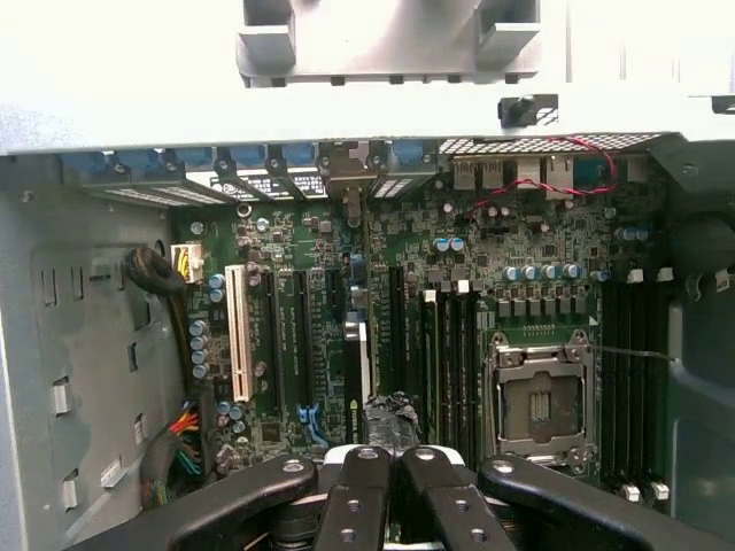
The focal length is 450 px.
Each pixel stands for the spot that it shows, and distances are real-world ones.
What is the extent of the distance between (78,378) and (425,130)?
6.68 inches

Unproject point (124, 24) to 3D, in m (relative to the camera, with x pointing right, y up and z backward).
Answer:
(-0.157, 0.166, -0.290)

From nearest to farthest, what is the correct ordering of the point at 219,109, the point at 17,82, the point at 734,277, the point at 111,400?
the point at 219,109, the point at 111,400, the point at 734,277, the point at 17,82

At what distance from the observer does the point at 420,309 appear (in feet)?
0.974

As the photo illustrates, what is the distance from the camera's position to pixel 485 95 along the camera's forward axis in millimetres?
142

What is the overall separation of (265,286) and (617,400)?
25.0cm

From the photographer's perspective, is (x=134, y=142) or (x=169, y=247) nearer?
(x=134, y=142)

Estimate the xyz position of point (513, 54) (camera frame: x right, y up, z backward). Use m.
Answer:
(0.099, 0.152, -0.301)

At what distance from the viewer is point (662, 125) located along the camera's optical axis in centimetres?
14.6

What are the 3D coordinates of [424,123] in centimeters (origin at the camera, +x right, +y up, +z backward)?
(1.8, 4.9, -14.2)

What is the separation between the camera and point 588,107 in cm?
14.4

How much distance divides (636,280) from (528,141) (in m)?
0.128

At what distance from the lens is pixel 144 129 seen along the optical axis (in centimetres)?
13.9

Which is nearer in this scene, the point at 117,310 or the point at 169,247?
the point at 117,310

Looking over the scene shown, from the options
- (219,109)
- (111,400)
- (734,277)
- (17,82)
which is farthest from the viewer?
(17,82)

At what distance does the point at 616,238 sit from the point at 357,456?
26.4cm

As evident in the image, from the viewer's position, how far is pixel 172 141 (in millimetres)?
140

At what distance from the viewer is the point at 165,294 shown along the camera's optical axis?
0.779 ft

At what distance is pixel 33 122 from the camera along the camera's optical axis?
13.7 centimetres

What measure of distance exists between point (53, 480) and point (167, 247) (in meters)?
0.149

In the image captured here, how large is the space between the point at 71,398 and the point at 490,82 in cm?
30.2

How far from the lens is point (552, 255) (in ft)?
0.980

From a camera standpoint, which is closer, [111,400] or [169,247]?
[111,400]
